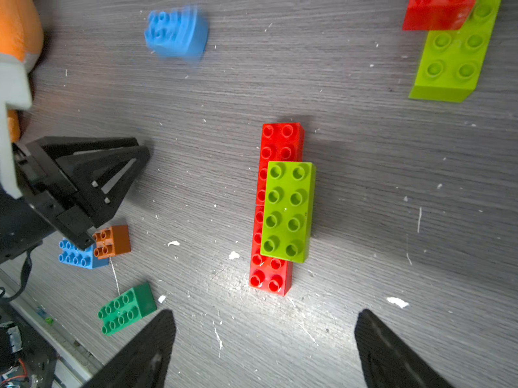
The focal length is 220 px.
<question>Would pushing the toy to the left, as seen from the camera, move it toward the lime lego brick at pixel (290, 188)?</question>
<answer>no</answer>
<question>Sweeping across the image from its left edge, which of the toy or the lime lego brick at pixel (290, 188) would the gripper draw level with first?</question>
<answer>the toy</answer>
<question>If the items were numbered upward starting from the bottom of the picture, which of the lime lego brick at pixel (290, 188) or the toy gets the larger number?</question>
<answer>the lime lego brick</answer>
